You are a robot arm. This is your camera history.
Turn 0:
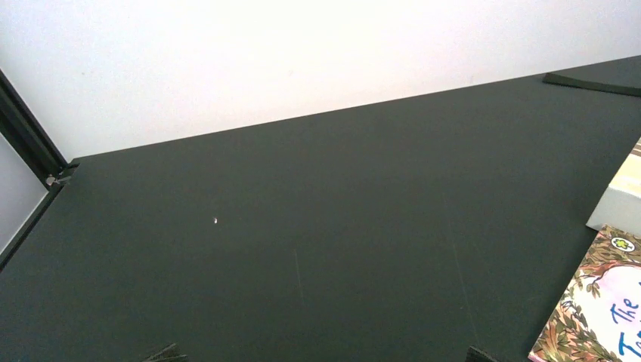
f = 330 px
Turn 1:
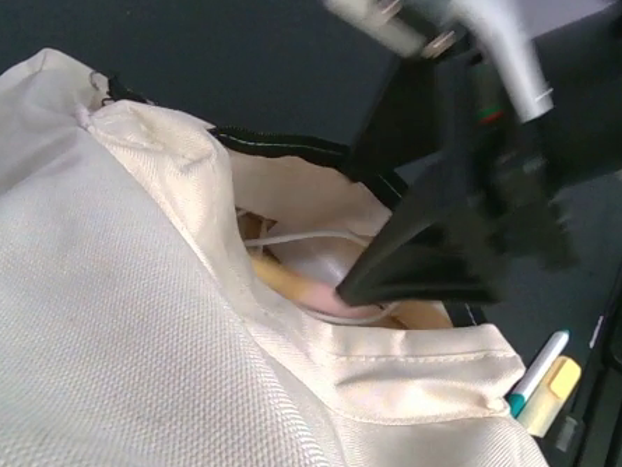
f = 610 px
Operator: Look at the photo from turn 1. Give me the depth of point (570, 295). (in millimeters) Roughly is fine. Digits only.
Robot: 541
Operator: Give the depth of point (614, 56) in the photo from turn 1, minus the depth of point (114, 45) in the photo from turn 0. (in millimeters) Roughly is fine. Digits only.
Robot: -211
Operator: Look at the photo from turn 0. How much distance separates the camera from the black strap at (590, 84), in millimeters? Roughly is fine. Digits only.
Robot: 450
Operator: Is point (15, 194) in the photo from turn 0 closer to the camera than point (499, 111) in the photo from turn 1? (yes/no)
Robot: No
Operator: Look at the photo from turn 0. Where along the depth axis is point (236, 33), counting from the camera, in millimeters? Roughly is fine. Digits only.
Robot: 411
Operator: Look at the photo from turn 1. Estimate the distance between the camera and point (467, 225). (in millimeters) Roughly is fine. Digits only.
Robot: 200
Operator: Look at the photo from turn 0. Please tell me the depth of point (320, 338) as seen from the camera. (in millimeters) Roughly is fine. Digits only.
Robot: 212
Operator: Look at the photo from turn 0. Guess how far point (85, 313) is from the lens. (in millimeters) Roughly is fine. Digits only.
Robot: 248
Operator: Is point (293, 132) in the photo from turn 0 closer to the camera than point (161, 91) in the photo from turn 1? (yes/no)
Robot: Yes
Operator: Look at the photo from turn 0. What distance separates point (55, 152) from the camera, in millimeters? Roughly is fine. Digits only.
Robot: 441
